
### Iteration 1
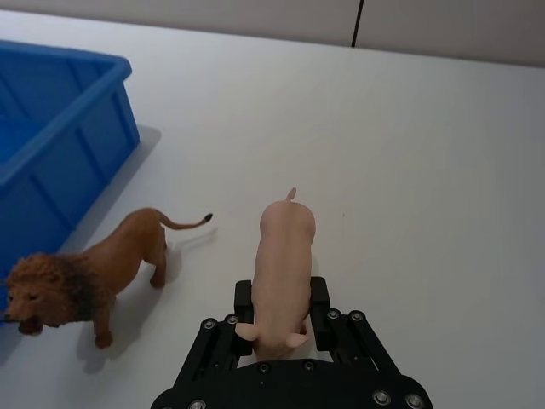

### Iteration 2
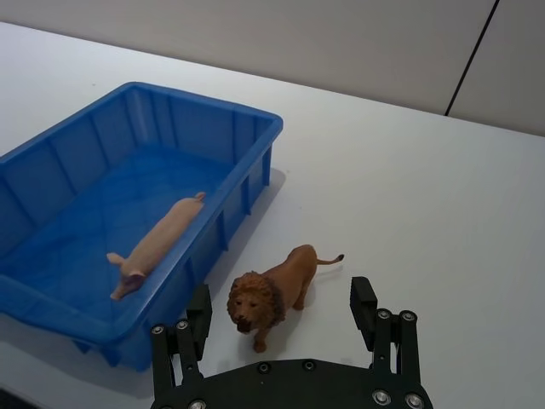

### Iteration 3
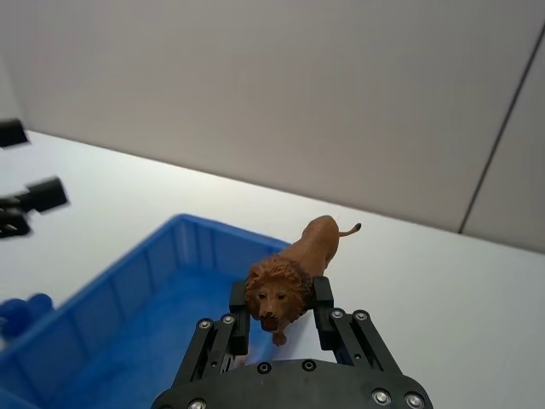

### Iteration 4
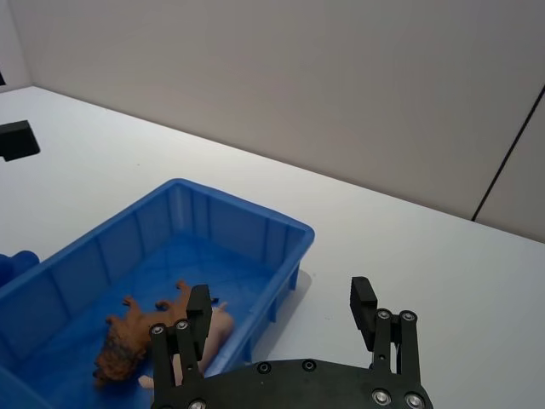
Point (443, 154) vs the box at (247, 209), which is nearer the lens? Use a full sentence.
In the depth comparison of point (443, 154) and the box at (247, 209), the closer one is the box at (247, 209).
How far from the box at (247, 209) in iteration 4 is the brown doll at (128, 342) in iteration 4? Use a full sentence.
The segment joining the brown doll at (128, 342) in iteration 4 and the box at (247, 209) in iteration 4 has a length of 0.163 m.
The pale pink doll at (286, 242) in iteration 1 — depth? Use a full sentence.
The pale pink doll at (286, 242) in iteration 1 is at a depth of 0.165 m.
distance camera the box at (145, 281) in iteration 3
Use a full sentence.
The box at (145, 281) in iteration 3 sits 0.364 m from the camera.
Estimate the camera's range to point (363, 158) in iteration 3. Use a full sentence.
Relative to the camera, point (363, 158) in iteration 3 sits at a depth of 0.531 m.
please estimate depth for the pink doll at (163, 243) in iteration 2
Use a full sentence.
The pink doll at (163, 243) in iteration 2 is at a depth of 0.234 m.
